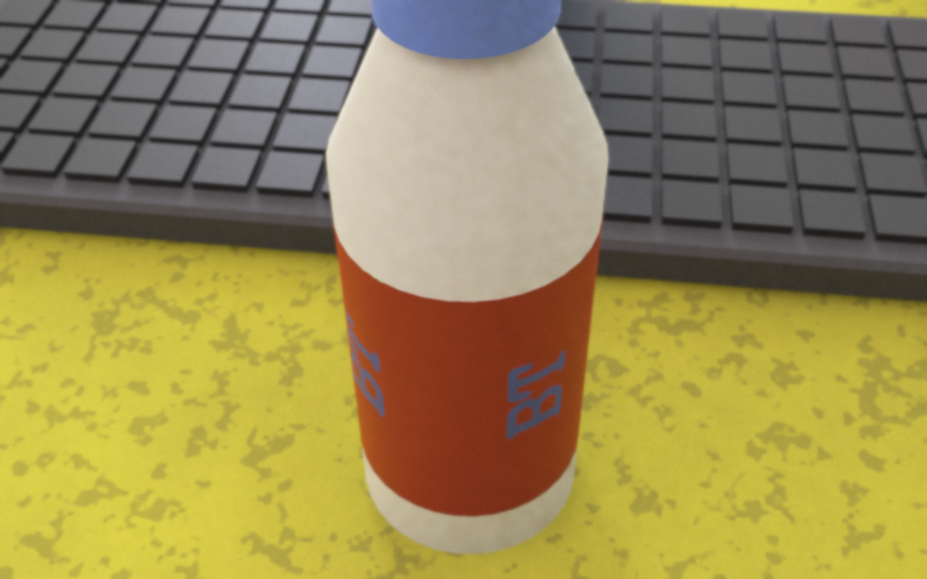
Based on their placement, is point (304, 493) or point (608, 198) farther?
point (608, 198)

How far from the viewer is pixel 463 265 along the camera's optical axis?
17.7 centimetres

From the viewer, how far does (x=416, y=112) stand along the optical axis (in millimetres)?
168

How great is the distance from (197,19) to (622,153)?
0.516 feet

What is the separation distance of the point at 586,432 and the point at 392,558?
0.057m

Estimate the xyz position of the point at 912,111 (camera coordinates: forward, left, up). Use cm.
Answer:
(33.0, -13.7, 5.5)

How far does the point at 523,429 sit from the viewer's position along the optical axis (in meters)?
0.212

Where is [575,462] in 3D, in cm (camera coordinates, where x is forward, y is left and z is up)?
(25.2, -2.6, -4.1)

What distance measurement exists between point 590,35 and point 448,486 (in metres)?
0.191

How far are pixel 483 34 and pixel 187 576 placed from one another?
0.468ft

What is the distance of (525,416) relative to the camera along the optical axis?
0.209 meters

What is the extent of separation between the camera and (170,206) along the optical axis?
0.997ft

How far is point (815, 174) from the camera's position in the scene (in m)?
0.306

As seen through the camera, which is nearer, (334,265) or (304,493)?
(304,493)

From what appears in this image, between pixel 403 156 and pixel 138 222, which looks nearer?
pixel 403 156

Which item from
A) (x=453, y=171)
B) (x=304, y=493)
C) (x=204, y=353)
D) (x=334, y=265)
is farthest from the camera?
(x=334, y=265)

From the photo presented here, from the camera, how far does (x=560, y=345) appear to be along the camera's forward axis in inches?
7.90

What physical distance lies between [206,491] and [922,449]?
17.1cm

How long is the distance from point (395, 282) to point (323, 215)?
12.0 centimetres

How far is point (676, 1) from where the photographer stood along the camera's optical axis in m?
0.407

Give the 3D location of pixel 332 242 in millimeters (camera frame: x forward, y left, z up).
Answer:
(303, 37, 13)

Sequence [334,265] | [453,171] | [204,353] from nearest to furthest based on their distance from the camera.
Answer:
[453,171] → [204,353] → [334,265]

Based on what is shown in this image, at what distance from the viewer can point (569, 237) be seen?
0.182 meters
